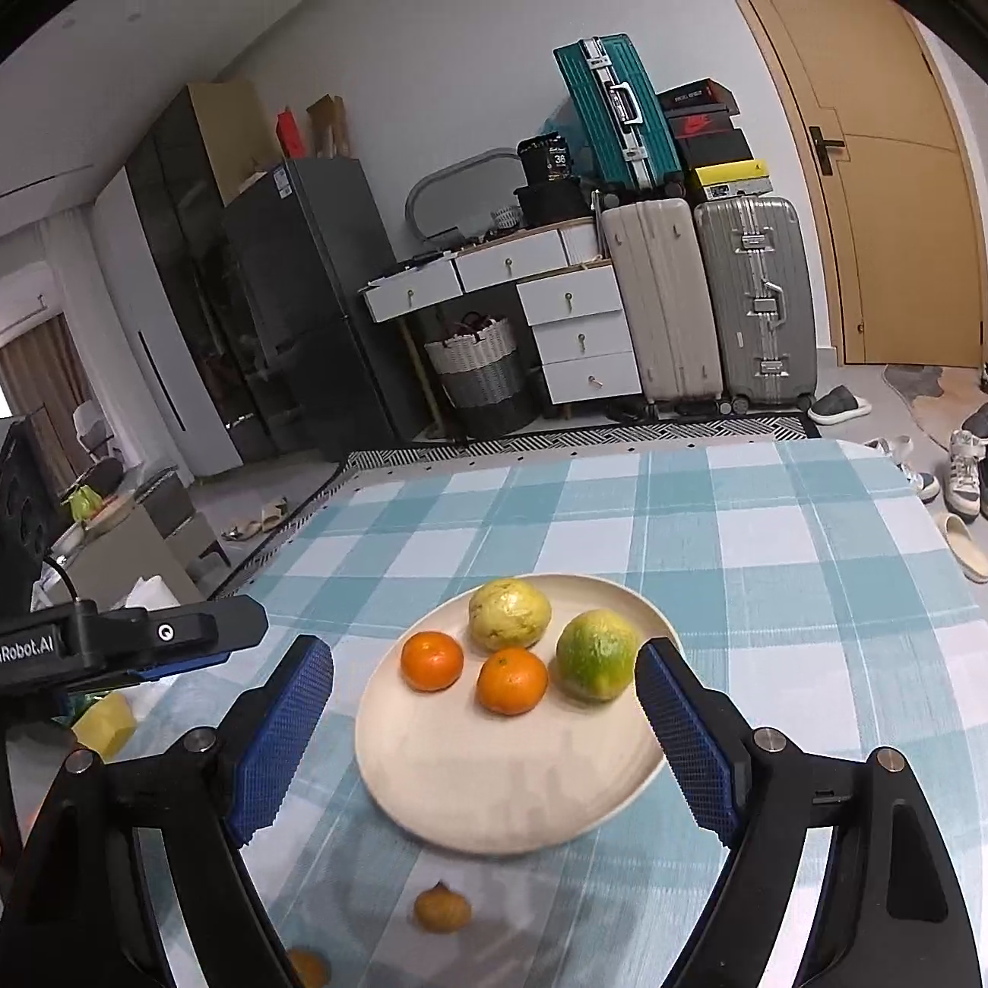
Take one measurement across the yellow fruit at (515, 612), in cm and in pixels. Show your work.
Real size ≈ 5.2 cm
Opposite edges: (468, 618), (550, 608)
Size in the image = √((550 - 468)² + (618 - 608)²) = 83 px
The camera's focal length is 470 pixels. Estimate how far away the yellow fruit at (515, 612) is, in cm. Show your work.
Depth = focal length · real size / size in the image = 470 · 5.2 / 83 = 29.4 cm
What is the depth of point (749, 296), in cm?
115.7
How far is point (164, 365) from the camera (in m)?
2.410
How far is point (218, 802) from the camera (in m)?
0.062
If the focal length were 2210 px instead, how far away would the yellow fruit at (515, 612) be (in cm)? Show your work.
Depth = focal length · real size / size in the image = 2210 · 5.2 / 83 = 138.5 cm
